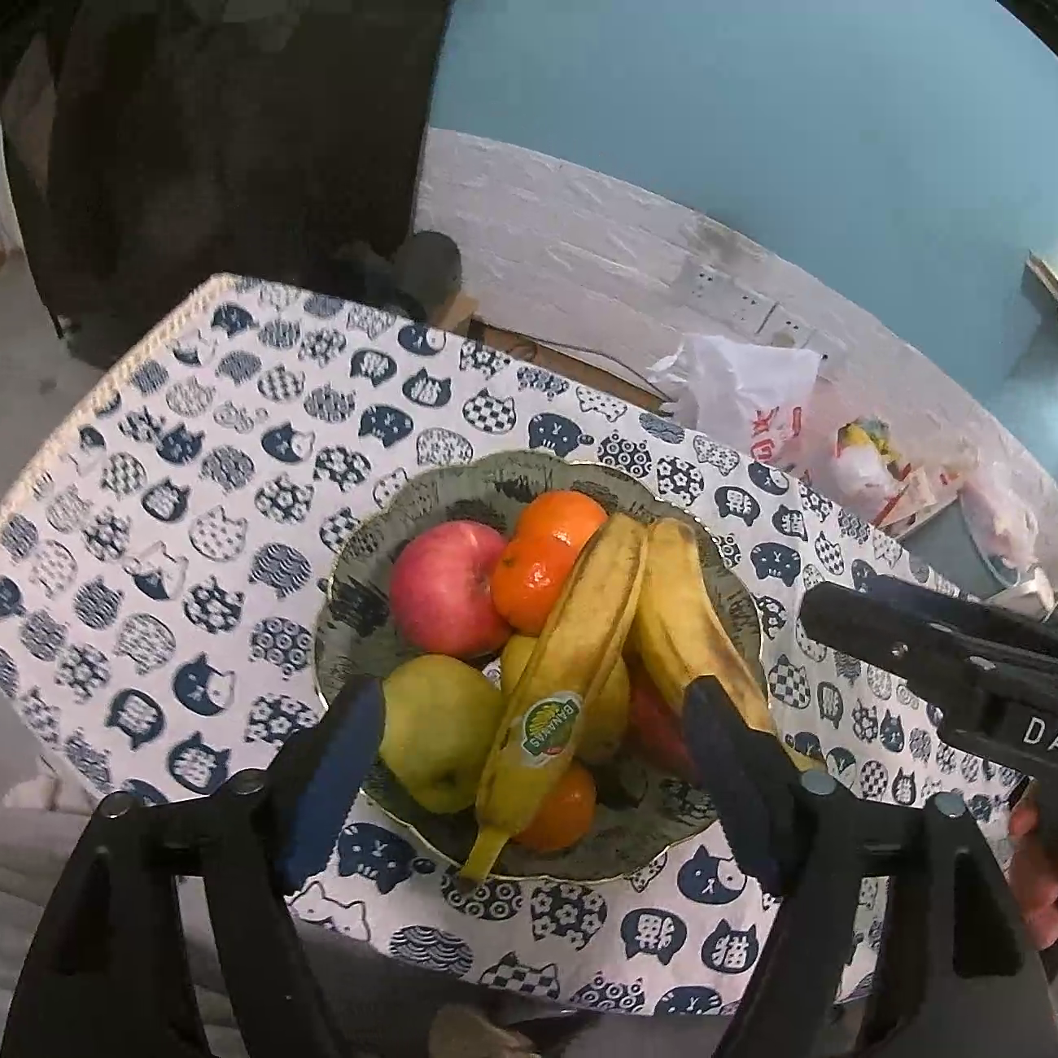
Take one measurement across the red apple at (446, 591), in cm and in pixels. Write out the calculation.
True size ≈ 5.1 cm
Opposite edges: (389, 594), (490, 589)
Size in pixels = √((490 - 389)² + (594 - 589)²) = 101 px
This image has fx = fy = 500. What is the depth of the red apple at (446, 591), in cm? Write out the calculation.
Distance from the camera = focal length × true size / size in pixels = 500 × 5.1 / 101 = 25.2 cm
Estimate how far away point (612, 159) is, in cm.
60.9
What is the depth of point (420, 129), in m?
0.608
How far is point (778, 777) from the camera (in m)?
0.077
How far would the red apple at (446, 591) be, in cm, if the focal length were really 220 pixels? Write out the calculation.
Distance from the camera = focal length × true size / size in pixels = 220 × 5.1 / 101 = 11.1 cm
